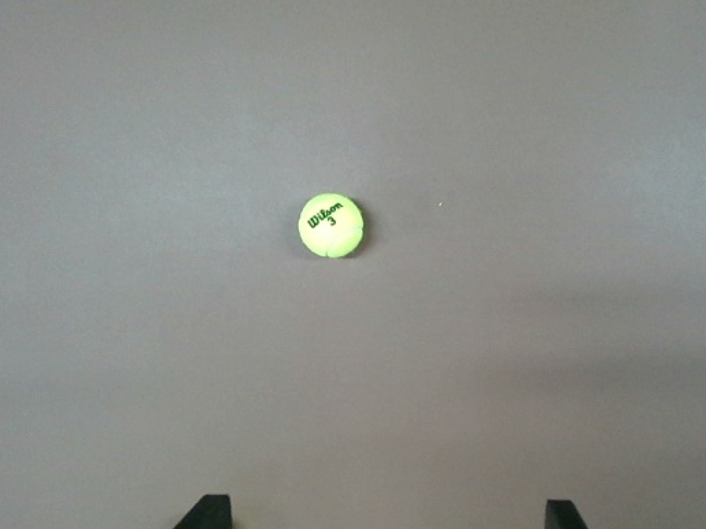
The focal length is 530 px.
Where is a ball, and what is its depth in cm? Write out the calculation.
Pixel: (331, 219)
Edges: (299, 225), (362, 225)
Apparent size = 362 - 299 = 63 px
True size ~ 6.6 cm
Depth = focal length * true size / apparent size = 530 * 6.6 / 63 = 55.5 cm
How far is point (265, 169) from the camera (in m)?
0.602
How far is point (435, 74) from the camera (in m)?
0.583
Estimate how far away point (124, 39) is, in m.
0.579
